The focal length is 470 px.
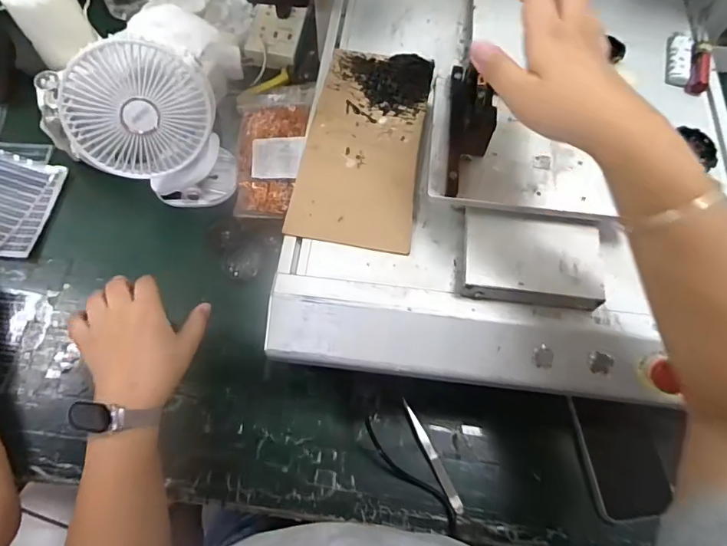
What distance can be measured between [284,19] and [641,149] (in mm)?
614

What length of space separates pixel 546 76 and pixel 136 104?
16.17 inches

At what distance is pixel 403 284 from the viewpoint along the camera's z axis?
1.416 feet

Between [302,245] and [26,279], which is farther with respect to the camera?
[26,279]

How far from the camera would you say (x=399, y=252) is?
1.457ft

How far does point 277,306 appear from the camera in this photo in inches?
16.62

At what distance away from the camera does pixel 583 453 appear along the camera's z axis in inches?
20.14

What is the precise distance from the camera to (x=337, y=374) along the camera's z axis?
0.534 metres

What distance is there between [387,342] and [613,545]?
31.7cm

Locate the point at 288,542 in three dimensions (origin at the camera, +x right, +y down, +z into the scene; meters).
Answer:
(-0.058, 0.208, 0.364)

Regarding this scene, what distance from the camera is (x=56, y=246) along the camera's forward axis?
59.1 centimetres

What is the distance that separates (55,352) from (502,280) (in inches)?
19.75

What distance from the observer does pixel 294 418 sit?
0.519 meters

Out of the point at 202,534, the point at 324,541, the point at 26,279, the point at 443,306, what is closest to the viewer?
the point at 324,541

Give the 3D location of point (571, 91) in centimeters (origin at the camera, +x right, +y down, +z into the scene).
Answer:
(13.6, -11.9, 30.9)

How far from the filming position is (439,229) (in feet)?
1.495

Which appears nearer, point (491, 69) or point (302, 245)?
point (491, 69)

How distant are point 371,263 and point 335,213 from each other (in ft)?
0.201

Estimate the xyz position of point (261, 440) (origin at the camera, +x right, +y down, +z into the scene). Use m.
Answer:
(-0.111, 0.181, 0.510)

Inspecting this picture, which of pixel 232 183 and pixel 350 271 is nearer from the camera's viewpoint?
pixel 350 271

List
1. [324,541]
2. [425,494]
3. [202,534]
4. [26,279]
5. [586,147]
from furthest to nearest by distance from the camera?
1. [202,534]
2. [26,279]
3. [425,494]
4. [324,541]
5. [586,147]

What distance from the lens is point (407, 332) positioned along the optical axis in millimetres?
424

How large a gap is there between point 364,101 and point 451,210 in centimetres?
15.7
